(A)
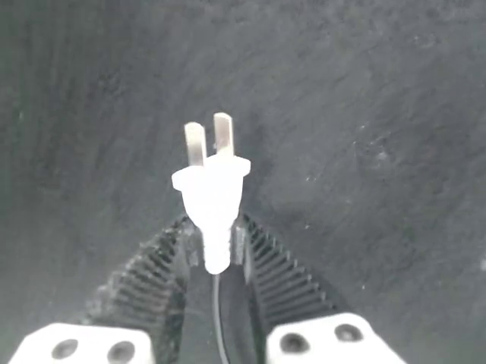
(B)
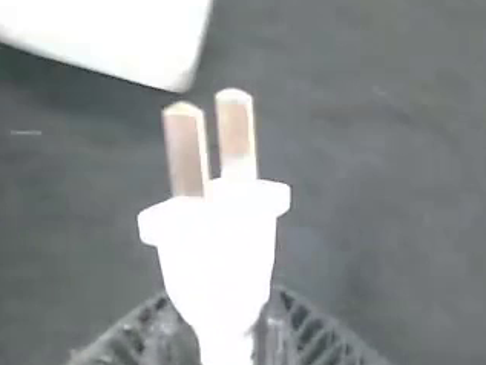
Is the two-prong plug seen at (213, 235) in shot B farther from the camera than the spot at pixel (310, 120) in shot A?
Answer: nope
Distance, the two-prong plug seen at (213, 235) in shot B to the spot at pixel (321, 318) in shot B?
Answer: ~2.4 cm
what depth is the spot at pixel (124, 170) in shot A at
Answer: ~13.0 cm
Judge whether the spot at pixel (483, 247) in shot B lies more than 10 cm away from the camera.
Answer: yep
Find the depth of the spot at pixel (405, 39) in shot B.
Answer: ~19.5 cm
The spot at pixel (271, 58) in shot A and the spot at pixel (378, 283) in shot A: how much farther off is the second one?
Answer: ~2.5 cm
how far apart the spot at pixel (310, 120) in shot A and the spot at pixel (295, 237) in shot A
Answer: ~4.8 cm
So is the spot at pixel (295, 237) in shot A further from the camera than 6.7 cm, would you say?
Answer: yep
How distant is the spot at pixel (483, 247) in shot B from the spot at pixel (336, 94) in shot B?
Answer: ~5.8 cm
